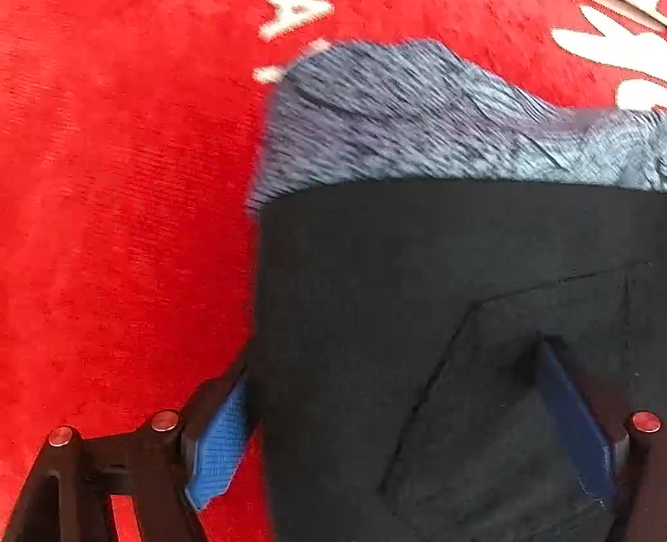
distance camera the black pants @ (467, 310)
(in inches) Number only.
4.3

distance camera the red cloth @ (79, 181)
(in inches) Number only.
6.0

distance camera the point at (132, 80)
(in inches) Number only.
6.2

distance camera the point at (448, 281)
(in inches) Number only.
4.3

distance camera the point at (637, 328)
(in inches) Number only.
4.5

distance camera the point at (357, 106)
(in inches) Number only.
4.6

